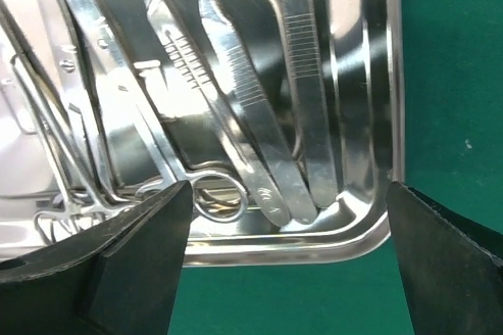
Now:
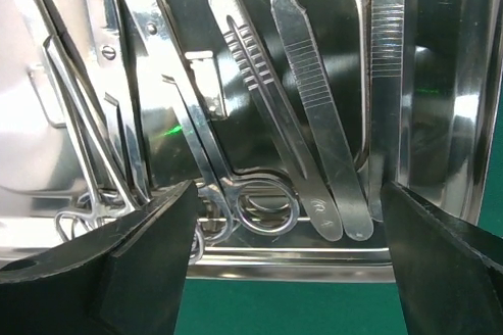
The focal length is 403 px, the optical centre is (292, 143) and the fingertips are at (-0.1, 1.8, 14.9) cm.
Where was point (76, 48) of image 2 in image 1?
[40, 64]
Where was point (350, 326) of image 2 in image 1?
[311, 306]
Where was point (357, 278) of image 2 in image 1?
[312, 260]
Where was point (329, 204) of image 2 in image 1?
[274, 192]
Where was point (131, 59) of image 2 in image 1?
[88, 71]
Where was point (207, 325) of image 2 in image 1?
[181, 312]
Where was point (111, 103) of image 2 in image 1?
[75, 111]
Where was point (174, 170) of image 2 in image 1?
[136, 168]
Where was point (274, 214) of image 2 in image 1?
[227, 205]
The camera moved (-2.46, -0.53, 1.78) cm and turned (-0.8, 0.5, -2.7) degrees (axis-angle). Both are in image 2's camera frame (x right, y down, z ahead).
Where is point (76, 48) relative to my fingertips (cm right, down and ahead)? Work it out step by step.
Match in image 1: (40, 64)
Lens distortion: small
With the camera's turn undone = (40, 64) rotated by (0.8, -0.5, 2.7) degrees = (38, 46)
Parallax in x = 38 - 76 = -38 px
Pixels from centre = 38 - 292 = -254 px
Depth = (focal length * move right - pixels from centre * move ahead) / parallax = (403 * (-2.46) - (-254) * 1.78) / (-38) = (-991.38 - (-452.12)) / (-38) = -539.26 / (-38) = 14.2 cm
Right of the camera = (x - centre x) * depth / focal length = (76 - 292) * 14.2 / 403 = -7.6 cm
Down from the camera = (y - centre y) * depth / focal length = (48 - 143) * 14.2 / 403 = -3.3 cm
From the fingertips = (right, down, depth) - fingertips = (-7.6, -3.3, 14.2) - (-0.1, 1.8, 14.9) = (-7.5, -5.1, -0.7) cm
Between the fingers? no
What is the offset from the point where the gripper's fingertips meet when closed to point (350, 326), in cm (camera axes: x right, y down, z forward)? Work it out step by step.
Match in image 1: (311, 306)
Lens distortion: small
With the camera's turn undone = (311, 306) rotated by (0.8, -0.5, 2.7) degrees = (300, 300)
Parallax in x = 300 - 350 = -50 px
Pixels from centre = 300 - 292 = 8 px
Depth = (focal length * move right - pixels from centre * move ahead) / parallax = (403 * (-2.46) - 8 * 1.78) / (-50) = (-991.38 - 14.24) / (-50) = -1005.62 / (-50) = 20.1 cm
Right of the camera = (x - centre x) * depth / focal length = (350 - 292) * 20.1 / 403 = 2.9 cm
Down from the camera = (y - centre y) * depth / focal length = (326 - 143) * 20.1 / 403 = 9.1 cm
From the fingertips = (right, down, depth) - fingertips = (2.9, 9.1, 20.1) - (-0.1, 1.8, 14.9) = (3.0, 7.3, 5.2) cm
Between the fingers? no
